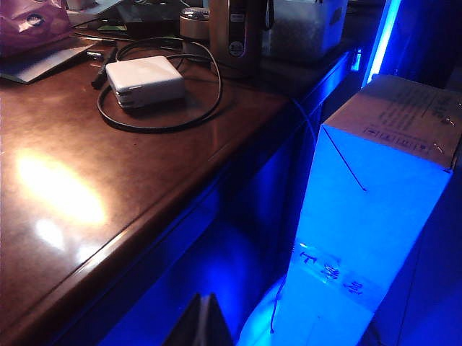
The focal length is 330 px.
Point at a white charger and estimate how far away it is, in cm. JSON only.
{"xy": [141, 82], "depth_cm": 38.2}
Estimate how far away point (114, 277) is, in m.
0.22
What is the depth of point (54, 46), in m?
0.52
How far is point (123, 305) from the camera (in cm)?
23.9
